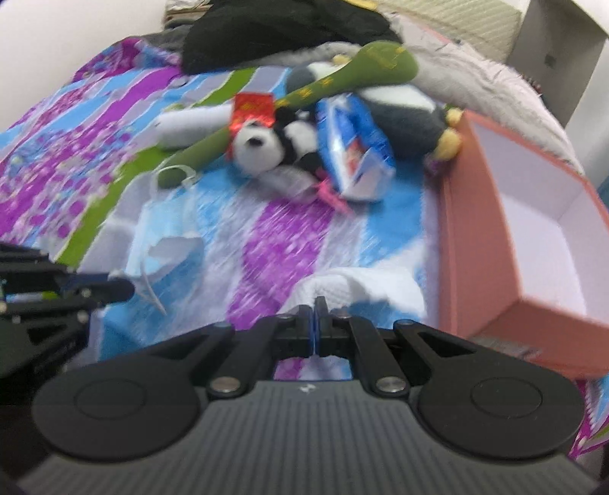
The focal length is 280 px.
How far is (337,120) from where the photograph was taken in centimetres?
34.5

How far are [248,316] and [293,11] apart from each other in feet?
2.117

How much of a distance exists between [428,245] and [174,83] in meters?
0.612

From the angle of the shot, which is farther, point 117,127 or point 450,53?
point 450,53

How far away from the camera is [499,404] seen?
0.135 ft

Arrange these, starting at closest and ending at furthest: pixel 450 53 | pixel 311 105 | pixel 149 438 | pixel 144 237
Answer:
pixel 149 438 < pixel 144 237 < pixel 311 105 < pixel 450 53

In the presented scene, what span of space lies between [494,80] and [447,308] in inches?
40.86

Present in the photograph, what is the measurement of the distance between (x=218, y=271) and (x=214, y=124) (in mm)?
228

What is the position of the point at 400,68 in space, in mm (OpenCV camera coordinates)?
(143, -264, 373)

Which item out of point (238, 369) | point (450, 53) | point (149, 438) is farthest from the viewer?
point (450, 53)

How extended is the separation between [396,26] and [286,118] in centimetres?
84.4

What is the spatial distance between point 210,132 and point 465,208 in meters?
0.356

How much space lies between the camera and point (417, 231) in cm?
33.9

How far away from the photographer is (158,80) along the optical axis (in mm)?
518

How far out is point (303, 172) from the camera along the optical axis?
1.048ft

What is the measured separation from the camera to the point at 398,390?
0.172 ft

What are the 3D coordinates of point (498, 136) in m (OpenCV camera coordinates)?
(0.306, -0.161, 0.365)

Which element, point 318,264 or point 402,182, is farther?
point 402,182

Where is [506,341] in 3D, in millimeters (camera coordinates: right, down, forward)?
(167, 90, 184)

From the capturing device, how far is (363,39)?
58.2 cm

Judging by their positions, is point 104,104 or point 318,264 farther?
point 104,104

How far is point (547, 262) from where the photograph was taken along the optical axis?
0.339m

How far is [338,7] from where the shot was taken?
72.6 centimetres
